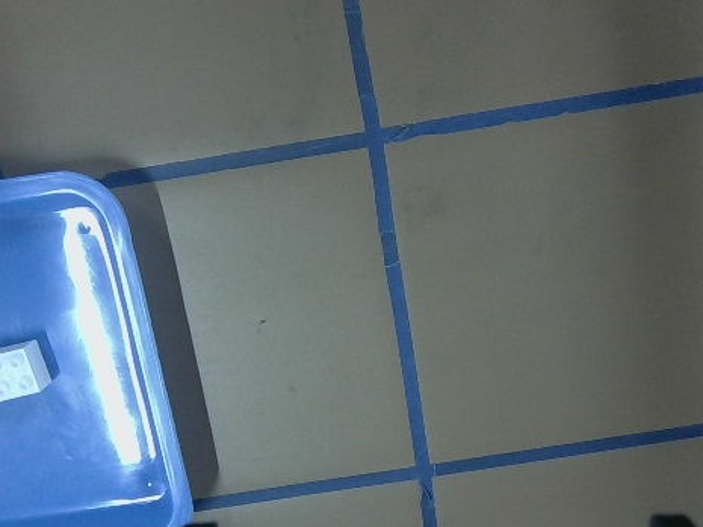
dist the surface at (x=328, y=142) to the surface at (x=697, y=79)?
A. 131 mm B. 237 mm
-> B.
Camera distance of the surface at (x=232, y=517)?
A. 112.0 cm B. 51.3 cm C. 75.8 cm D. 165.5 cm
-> B.
